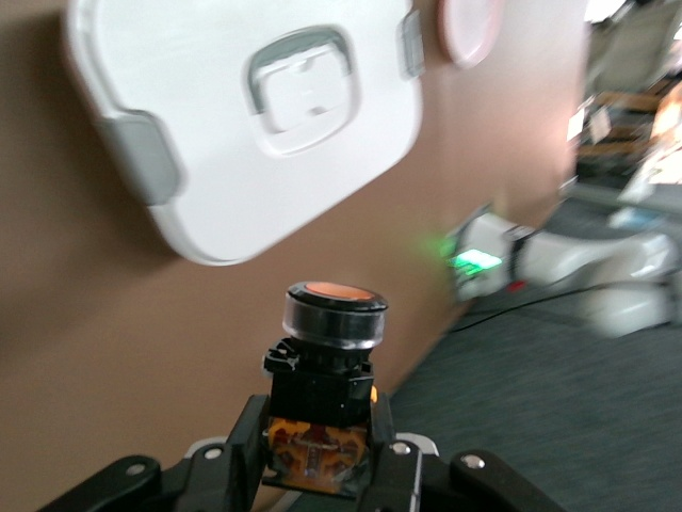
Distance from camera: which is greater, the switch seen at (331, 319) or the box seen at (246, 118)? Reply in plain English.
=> the box
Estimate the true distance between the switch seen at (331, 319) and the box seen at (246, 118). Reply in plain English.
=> roughly 0.257 metres
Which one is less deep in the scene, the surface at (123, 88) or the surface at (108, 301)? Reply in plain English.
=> The surface at (123, 88).
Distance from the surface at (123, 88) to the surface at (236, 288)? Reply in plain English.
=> Around 0.335 metres, point to point.
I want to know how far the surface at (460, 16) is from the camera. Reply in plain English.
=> I'd estimate 0.748 metres.
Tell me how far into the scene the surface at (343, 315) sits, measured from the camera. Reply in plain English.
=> Somewhere near 0.137 metres.
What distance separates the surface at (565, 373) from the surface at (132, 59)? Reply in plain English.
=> About 1.044 metres apart.
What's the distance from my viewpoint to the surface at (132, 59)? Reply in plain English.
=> Roughly 0.269 metres.
